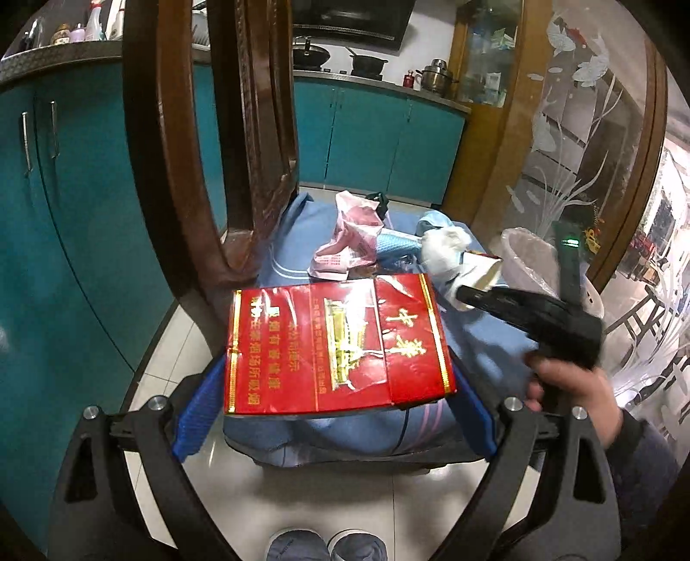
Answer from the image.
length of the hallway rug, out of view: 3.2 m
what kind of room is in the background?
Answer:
it looks like a kitchen with teal cabinets.
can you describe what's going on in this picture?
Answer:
a black gripper is holding a red box with gold chinese lettering over a seat covered in blue fabric, with some crumpled pink, blue and white items on it. a hand on the right is holding a black device. behind it all there are teal cabinets and a counter with pans on it.
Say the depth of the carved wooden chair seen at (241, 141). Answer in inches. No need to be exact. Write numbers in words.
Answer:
Eight inches
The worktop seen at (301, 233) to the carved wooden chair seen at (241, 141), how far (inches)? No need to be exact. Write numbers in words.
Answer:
Nine inches
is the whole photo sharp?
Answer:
mostly, but the black device on the right is blurry
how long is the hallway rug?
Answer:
the hallway rug is 3.2 m long.
